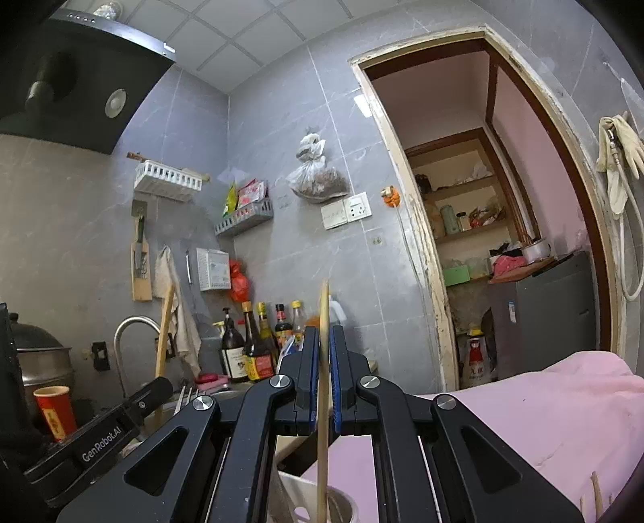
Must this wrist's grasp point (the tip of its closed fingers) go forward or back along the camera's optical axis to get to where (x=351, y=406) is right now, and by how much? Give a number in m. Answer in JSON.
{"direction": "back", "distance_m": 0.058}

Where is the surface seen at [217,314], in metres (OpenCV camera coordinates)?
(-0.396, 0.179, 0.899)

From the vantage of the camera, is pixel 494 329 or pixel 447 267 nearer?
pixel 494 329

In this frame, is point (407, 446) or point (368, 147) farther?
point (368, 147)

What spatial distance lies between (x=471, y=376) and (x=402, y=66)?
73.91 inches

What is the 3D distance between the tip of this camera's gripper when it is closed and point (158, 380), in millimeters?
135

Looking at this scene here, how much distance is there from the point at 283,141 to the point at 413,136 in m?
1.455

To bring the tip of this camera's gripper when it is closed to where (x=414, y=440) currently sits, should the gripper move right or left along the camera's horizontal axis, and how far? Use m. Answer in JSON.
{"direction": "right", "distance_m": 0.024}

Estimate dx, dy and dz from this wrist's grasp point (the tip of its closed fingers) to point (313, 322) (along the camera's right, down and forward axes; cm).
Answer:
(-1.9, 13.1, 64.2)

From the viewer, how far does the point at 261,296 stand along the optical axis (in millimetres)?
988

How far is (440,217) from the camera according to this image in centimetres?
185.3

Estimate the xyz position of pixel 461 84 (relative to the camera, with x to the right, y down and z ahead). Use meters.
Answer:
(1.121, -1.459, 1.305)

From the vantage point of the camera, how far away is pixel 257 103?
1081 millimetres

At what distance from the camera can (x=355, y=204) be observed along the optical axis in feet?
2.632

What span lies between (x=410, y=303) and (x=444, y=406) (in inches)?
27.40

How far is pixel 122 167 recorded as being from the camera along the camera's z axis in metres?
0.617

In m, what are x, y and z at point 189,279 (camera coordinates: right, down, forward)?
(-0.478, 0.037, 0.824)

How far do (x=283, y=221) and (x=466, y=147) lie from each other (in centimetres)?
185.1

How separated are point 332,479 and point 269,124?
127.0 cm

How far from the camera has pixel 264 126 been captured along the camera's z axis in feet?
3.400

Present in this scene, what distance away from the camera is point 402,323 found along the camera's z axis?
0.720 metres

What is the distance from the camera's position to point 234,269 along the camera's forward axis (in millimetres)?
955

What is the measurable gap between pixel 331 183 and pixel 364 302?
403 millimetres

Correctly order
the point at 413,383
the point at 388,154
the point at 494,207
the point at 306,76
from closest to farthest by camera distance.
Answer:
the point at 413,383, the point at 388,154, the point at 306,76, the point at 494,207

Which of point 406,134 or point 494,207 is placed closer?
point 494,207

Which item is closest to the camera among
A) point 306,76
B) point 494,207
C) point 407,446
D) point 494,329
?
point 407,446

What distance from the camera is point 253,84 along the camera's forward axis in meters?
1.114
